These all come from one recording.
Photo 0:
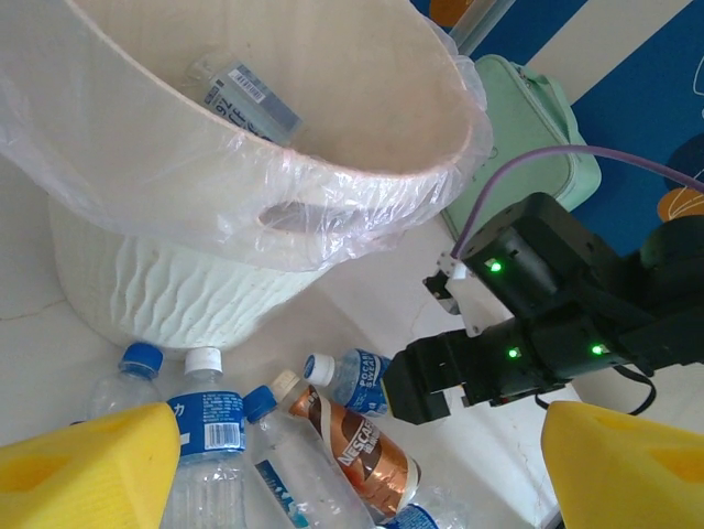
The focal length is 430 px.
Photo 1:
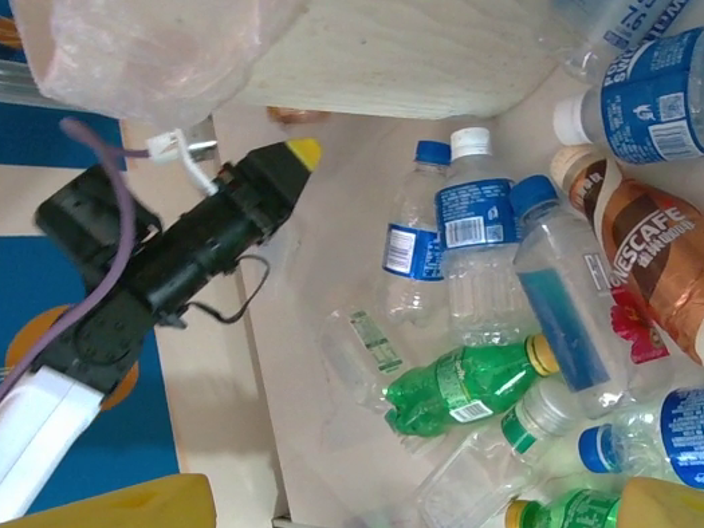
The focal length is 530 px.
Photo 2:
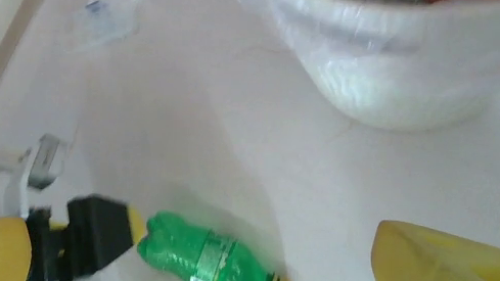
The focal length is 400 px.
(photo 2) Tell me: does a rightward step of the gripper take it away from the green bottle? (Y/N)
N

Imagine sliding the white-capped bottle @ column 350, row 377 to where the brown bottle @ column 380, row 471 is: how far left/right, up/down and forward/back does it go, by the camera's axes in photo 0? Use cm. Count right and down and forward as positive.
(2.7, 7.4, -3.9)

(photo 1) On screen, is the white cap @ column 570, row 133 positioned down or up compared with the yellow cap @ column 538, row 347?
up

